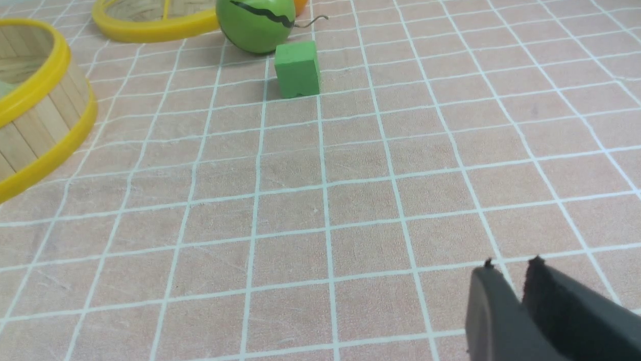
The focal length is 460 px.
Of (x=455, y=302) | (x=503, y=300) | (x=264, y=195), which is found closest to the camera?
(x=503, y=300)

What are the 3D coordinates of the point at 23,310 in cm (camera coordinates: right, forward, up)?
(-18.0, 28.3, -7.9)

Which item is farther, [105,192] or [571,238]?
[105,192]

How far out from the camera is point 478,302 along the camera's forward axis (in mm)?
95

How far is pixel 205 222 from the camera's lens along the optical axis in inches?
12.53

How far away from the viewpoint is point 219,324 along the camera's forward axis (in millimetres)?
259

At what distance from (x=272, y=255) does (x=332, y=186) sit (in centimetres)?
7.0

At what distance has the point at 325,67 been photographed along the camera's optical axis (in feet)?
1.483

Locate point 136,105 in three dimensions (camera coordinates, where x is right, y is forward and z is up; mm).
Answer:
(-173, 441, 70)

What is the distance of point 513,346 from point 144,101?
429mm

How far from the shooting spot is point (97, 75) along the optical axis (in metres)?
0.495

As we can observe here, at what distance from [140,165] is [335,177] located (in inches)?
6.30

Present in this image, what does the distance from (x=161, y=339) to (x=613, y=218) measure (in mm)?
275

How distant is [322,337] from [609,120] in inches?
10.66

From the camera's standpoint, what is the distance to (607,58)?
1.331ft

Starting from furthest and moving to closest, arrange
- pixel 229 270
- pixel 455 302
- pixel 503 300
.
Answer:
1. pixel 229 270
2. pixel 455 302
3. pixel 503 300

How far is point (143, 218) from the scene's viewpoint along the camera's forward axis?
32.9cm

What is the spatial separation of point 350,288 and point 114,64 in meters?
0.390

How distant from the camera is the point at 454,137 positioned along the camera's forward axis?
0.354 metres

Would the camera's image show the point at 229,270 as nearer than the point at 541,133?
Yes

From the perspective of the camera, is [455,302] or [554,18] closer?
[455,302]

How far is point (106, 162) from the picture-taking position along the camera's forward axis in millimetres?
382

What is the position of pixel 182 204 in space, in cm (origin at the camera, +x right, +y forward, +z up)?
(-9.9, 33.4, -1.7)
